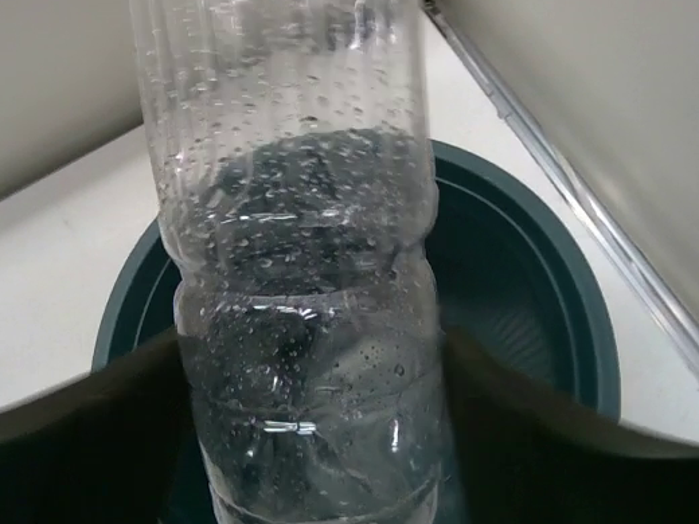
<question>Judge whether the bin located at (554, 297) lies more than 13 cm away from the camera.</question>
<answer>yep</answer>
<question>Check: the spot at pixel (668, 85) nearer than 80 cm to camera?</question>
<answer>yep</answer>
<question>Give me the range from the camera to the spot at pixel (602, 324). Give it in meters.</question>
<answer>approx. 0.213 m</answer>
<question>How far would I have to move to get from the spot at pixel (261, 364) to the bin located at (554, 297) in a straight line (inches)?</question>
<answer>approx. 6.1 in</answer>
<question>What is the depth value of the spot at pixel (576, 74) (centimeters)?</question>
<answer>approx. 45.7 cm</answer>
